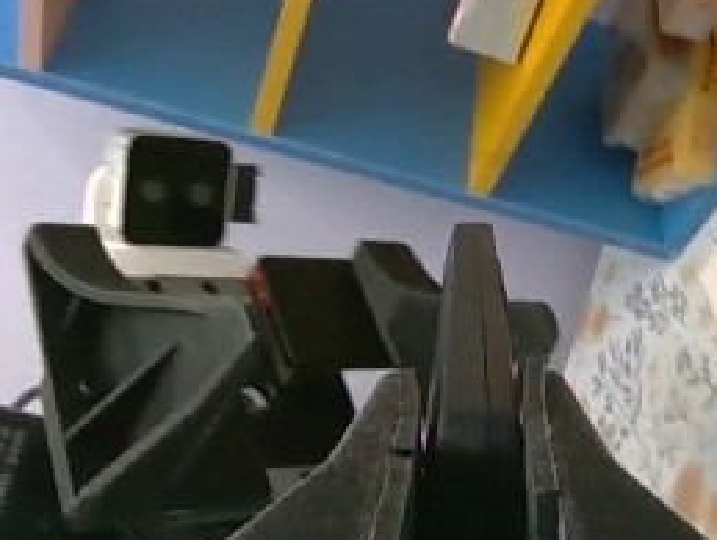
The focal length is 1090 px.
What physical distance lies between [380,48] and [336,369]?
0.372 m

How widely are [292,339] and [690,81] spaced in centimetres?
35.5

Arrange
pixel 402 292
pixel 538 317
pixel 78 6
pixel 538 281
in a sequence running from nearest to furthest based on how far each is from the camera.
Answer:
pixel 538 317, pixel 402 292, pixel 78 6, pixel 538 281

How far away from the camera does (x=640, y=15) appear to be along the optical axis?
0.660m

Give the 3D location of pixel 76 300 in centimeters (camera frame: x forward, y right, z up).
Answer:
(33.1, -8.2, -0.9)

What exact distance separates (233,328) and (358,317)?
130 mm

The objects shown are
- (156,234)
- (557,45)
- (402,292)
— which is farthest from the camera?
(557,45)

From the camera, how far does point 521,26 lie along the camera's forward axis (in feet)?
1.907

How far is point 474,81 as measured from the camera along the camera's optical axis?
70.6cm

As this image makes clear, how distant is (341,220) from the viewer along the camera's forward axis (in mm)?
835

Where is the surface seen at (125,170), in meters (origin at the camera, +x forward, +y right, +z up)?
(0.399, -0.082, 0.036)

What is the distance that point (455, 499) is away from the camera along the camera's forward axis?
0.121 meters

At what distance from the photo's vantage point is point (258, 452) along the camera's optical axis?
13.53 inches

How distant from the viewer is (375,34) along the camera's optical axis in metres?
0.705

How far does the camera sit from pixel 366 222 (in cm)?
83.4

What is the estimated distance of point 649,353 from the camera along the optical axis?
68.1cm

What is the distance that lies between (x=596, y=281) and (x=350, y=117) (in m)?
0.261

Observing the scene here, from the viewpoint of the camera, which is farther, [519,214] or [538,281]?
[538,281]

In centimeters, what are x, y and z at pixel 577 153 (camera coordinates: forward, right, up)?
(69.3, 14.2, 7.5)

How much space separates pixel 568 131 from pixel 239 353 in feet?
1.580

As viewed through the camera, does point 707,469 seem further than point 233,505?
Yes

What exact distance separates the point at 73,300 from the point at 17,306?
1.844ft

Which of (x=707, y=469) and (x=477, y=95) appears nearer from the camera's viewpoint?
(x=707, y=469)
